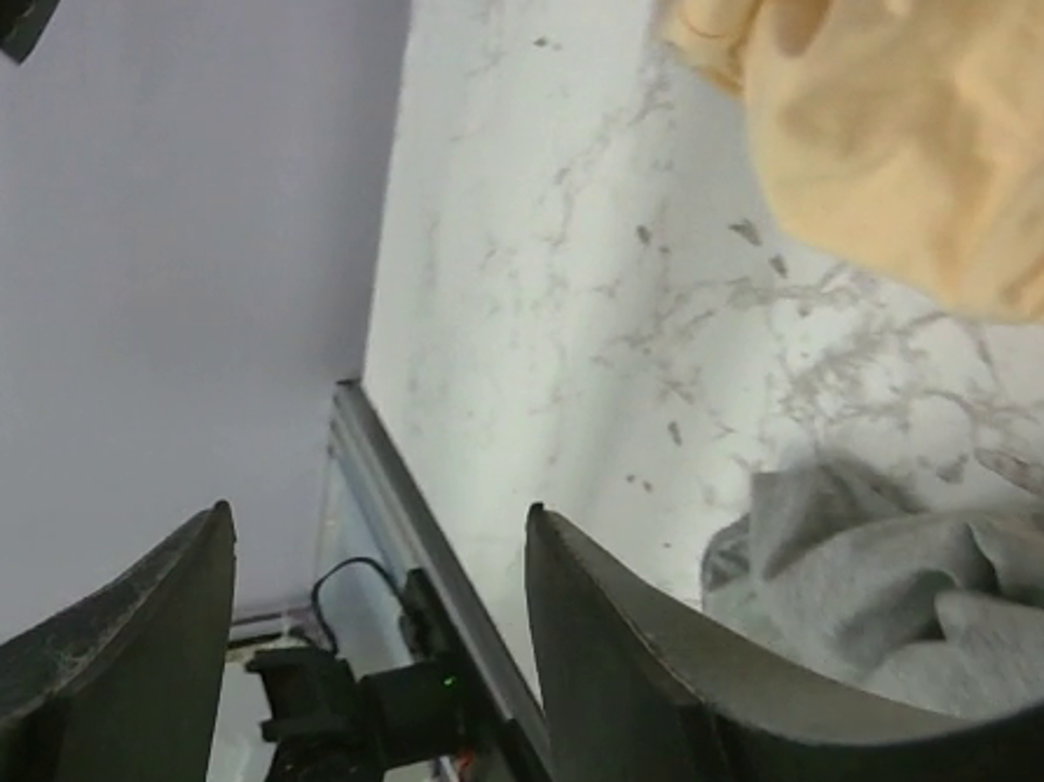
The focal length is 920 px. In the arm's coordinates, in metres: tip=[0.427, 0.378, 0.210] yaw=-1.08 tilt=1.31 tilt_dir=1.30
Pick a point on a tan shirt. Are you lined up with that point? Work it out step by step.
Tan shirt: pixel (932, 50)
Where the gripper would land if it went straight down: right of the image
Error right in the image ≈ -0.029 m
Error up in the image ≈ 0.095 m
Image right, in the arm's axes = (cos(yaw), sin(yaw)) = (cos(-1.08), sin(-1.08)) = (0.471, -0.882)
Image up, in the arm's axes = (-sin(yaw), cos(yaw)) = (0.882, 0.471)
Move = error right × image right + error up × image up = -0.029 × (0.471, -0.882) + 0.095 × (0.882, 0.471) = (0.070, 0.070) m
New position = tip + move = (0.427, 0.378) + (0.070, 0.070) = (0.497, 0.448) m
Distance to move = √(0.070² + 0.070²) = 0.099 m
Lined up (within 0.02 m)? 0.099 ≥ 0.02, so no
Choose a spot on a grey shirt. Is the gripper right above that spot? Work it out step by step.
Grey shirt: pixel (909, 588)
Where the gripper would land if it went straight down: right of the image
Error right in the image ≈ -0.028 m
Error up in the image ≈ -0.038 m
Image right, in the arm's axes = (cos(yaw), sin(yaw)) = (cos(-1.08), sin(-1.08)) = (0.471, -0.882)
Image up, in the arm's axes = (-sin(yaw), cos(yaw)) = (0.882, 0.471)
Move = error right × image right + error up × image up = -0.028 × (0.471, -0.882) + (-0.038) × (0.882, 0.471) = (-0.047, 0.007) m
New position = tip + move = (0.427, 0.378) + (-0.047, 0.007) = (0.380, 0.385) m
Distance to move = √((-0.047)² + 0.007²) = 0.048 m
Lined up (within 0.02 m)? 0.048 ≥ 0.02, so no
